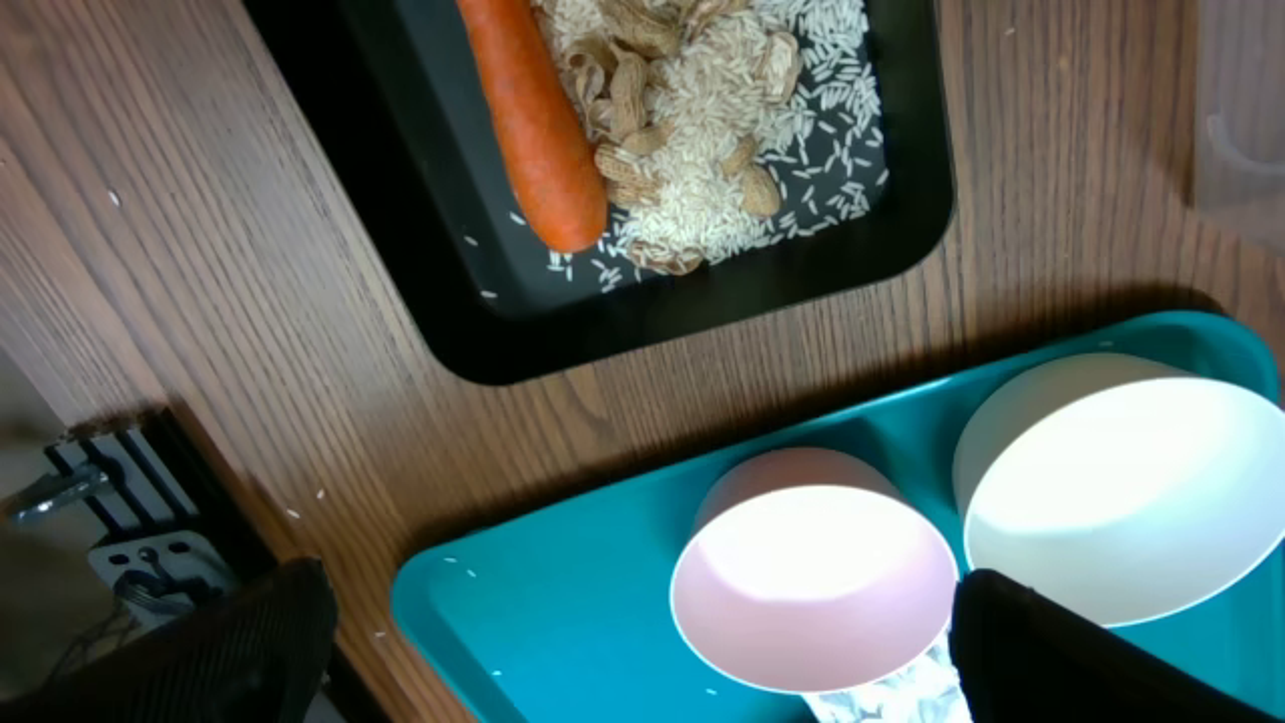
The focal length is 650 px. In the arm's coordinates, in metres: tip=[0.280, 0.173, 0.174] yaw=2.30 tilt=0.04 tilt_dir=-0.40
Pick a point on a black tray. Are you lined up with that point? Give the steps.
Black tray: at (372, 57)
Where the gripper would land: (658, 244)
Gap right in the picture: about -0.101 m
Gap up in the picture: about 0.065 m
Picture right, in the arm's axes = (cos(yaw), sin(yaw)) = (cos(2.30), sin(2.30)) = (-0.666, 0.746)
Picture up, in the arm's axes = (-sin(yaw), cos(yaw)) = (-0.746, -0.666)
Move = gap right * picture right + gap up * picture up = -0.101 * (-0.666, 0.746) + 0.065 * (-0.746, -0.666) = (0.019, -0.119) m
New position = tip + move = (0.280, 0.173) + (0.019, -0.119) = (0.299, 0.054) m
Distance to move = sqrt(0.019^2 + (-0.119)^2) = 0.121 m
Lined up (within 0.02 m)? 0.121 >= 0.02, so no
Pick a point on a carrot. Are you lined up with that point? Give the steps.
Carrot: at (547, 151)
Where the gripper would land: (658, 244)
Gap right in the picture: about -0.038 m
Gap up in the picture: about 0.038 m
Picture right, in the arm's axes = (cos(yaw), sin(yaw)) = (cos(2.30), sin(2.30)) = (-0.666, 0.746)
Picture up, in the arm's axes = (-sin(yaw), cos(yaw)) = (-0.746, -0.666)
Move = gap right * picture right + gap up * picture up = -0.038 * (-0.666, 0.746) + 0.038 * (-0.746, -0.666) = (-0.003, -0.054) m
New position = tip + move = (0.280, 0.173) + (-0.003, -0.054) = (0.277, 0.119) m
Distance to move = sqrt((-0.003)^2 + (-0.054)^2) = 0.054 m
Lined up (within 0.02 m)? 0.054 >= 0.02, so no
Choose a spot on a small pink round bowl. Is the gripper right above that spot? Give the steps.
Small pink round bowl: at (814, 581)
Where the gripper would land: (658, 244)
Gap right in the picture: about 0.080 m
Gap up in the picture: about -0.170 m
Picture right, in the arm's axes = (cos(yaw), sin(yaw)) = (cos(2.30), sin(2.30)) = (-0.666, 0.746)
Picture up, in the arm's axes = (-sin(yaw), cos(yaw)) = (-0.746, -0.666)
Move = gap right * picture right + gap up * picture up = 0.080 * (-0.666, 0.746) + (-0.170) * (-0.746, -0.666) = (0.074, 0.173) m
New position = tip + move = (0.280, 0.173) + (0.074, 0.173) = (0.354, 0.346) m
Distance to move = sqrt(0.074^2 + 0.173^2) = 0.188 m
Lined up (within 0.02 m)? 0.188 >= 0.02, so no
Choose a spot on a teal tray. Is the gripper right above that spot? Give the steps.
Teal tray: at (533, 601)
Where the gripper would land: (658, 244)
Gap right in the picture: about -0.064 m
Gap up in the picture: about -0.199 m
Picture right, in the arm's axes = (cos(yaw), sin(yaw)) = (cos(2.30), sin(2.30)) = (-0.666, 0.746)
Picture up, in the arm's axes = (-sin(yaw), cos(yaw)) = (-0.746, -0.666)
Move = gap right * picture right + gap up * picture up = -0.064 * (-0.666, 0.746) + (-0.199) * (-0.746, -0.666) = (0.191, 0.085) m
New position = tip + move = (0.280, 0.173) + (0.191, 0.085) = (0.471, 0.258) m
Distance to move = sqrt(0.191^2 + 0.085^2) = 0.209 m
Lined up (within 0.02 m)? 0.209 >= 0.02, so no
